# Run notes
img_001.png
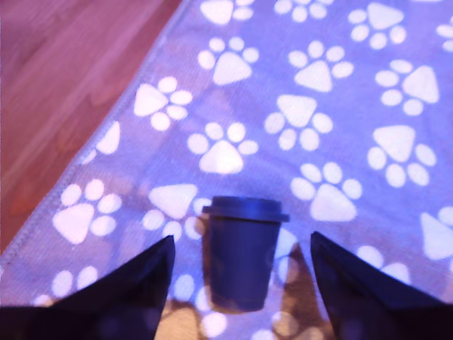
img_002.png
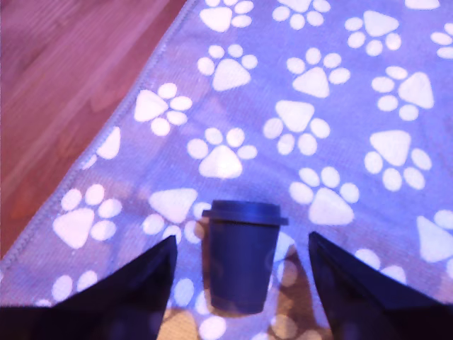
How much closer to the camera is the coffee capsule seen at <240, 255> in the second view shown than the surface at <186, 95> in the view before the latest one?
5.0 cm
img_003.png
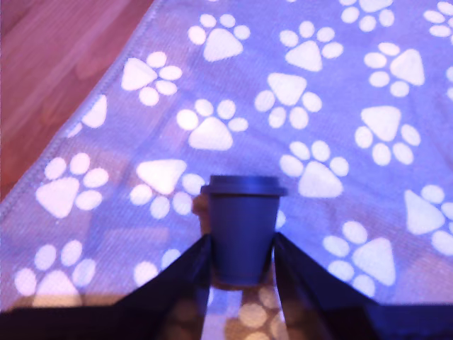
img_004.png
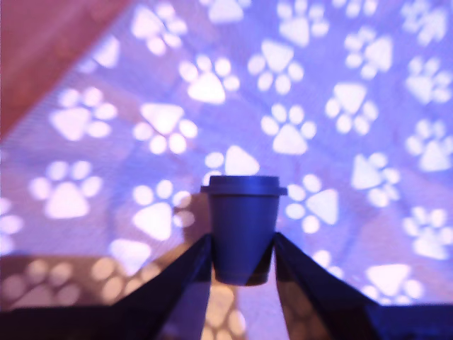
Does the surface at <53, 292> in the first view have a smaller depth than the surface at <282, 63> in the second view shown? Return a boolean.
True
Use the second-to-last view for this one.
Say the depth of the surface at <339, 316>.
Roughly 6.4 cm
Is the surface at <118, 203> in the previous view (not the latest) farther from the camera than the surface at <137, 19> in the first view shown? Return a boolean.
False
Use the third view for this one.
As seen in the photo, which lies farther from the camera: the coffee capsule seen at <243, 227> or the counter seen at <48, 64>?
The counter
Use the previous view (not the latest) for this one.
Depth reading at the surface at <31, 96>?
Roughly 16.9 cm
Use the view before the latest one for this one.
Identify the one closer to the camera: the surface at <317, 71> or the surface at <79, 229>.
The surface at <79, 229>
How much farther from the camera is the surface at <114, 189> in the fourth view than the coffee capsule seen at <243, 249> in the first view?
5.0 cm
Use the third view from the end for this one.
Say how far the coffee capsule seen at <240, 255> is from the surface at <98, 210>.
Roughly 7.7 cm
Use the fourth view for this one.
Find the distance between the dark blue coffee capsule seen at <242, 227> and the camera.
Roughly 11.8 cm
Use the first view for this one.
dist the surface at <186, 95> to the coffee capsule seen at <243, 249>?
Roughly 9.2 cm
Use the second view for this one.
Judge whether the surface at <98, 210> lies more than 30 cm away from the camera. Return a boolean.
False
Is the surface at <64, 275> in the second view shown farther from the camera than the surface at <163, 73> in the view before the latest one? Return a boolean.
False
